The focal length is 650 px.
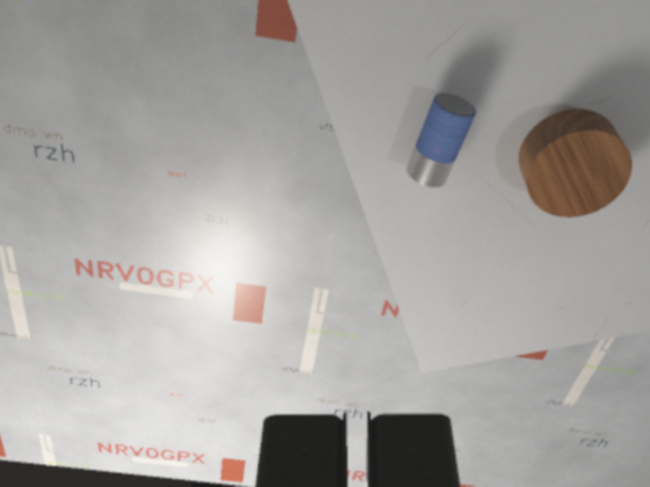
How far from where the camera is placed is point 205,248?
462mm

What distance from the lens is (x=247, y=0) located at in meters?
0.352

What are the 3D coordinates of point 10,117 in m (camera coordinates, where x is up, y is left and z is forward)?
(0.078, 0.193, 0.404)

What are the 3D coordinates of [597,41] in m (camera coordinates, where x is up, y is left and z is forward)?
(0.113, -0.152, 0.355)

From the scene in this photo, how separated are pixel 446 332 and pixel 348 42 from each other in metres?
0.244

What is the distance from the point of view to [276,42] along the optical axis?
36.6 cm

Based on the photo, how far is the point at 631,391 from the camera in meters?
0.538

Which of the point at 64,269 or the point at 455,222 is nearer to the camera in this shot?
the point at 455,222

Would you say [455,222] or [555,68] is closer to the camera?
[555,68]

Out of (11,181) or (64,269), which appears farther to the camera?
(64,269)

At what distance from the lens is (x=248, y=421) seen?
0.586 meters

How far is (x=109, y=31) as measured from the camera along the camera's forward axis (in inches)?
14.46

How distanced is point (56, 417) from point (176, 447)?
11.1cm

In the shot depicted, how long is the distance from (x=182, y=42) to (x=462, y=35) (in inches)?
6.20

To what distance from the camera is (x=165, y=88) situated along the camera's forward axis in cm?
38.7

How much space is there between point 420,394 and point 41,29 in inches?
15.45

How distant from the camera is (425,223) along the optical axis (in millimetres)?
439
